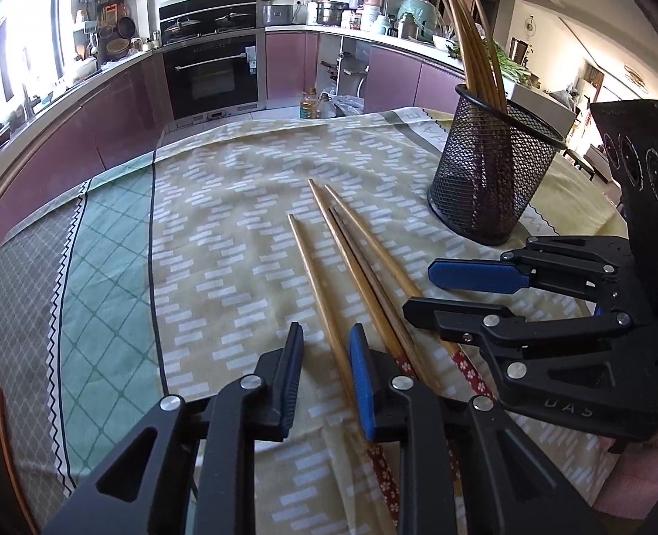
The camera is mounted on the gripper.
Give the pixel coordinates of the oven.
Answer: (212, 79)
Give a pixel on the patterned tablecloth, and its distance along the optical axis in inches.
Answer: (236, 201), 7 in
